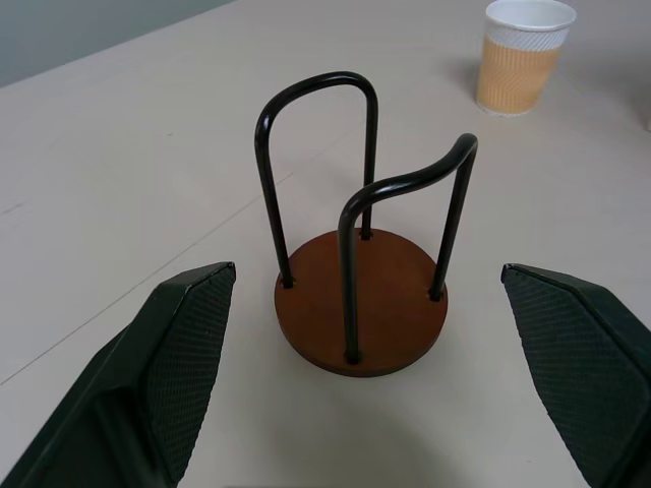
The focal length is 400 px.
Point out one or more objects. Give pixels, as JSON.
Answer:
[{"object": "holder", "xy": [361, 296]}]

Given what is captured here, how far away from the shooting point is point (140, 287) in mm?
262

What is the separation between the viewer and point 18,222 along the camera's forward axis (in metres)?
0.321

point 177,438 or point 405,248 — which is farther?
point 405,248

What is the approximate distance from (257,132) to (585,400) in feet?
0.444

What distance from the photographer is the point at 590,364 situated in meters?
0.070

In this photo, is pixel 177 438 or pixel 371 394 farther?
pixel 371 394

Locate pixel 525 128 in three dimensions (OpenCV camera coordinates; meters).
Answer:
(0.173, -0.101, 0.345)

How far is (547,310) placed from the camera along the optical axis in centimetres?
8.4

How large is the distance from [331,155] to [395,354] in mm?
188

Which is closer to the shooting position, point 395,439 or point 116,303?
point 395,439

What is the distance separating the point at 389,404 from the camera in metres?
0.190

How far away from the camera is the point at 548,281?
0.084 meters

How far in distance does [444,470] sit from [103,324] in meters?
0.208

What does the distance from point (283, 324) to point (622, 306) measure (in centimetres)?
16.5

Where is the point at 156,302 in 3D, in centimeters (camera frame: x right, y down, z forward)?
(-3.1, 1.1, 7.4)

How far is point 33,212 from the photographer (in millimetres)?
327

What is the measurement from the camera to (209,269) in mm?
94
